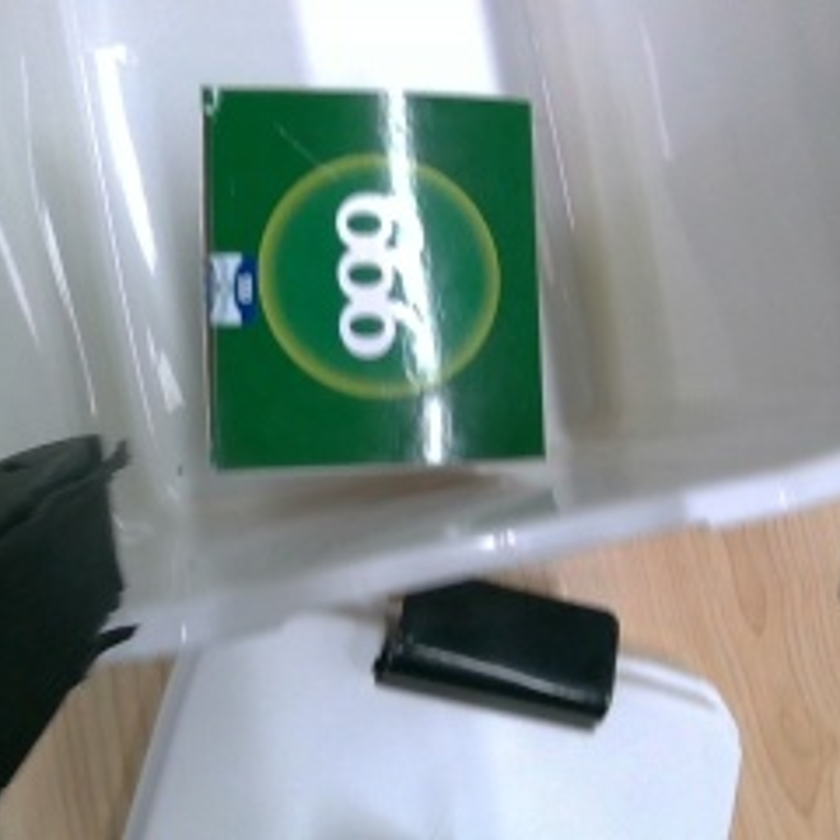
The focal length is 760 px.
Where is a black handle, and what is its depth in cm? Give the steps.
Position in the image: (495, 649)
Endpoints: (388, 623), (614, 673)
Apparent size = √((614 − 388)² + (673 − 623)²) = 231 px
Actual size ≈ 6.8 cm
Depth = focal length × actual size / apparent size = 760 × 6.8 / 231 = 22.4 cm
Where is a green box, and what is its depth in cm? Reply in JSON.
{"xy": [372, 278], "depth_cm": 17.1}
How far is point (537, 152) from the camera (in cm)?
26.0
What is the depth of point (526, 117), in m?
0.18
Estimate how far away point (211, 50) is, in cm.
24.6
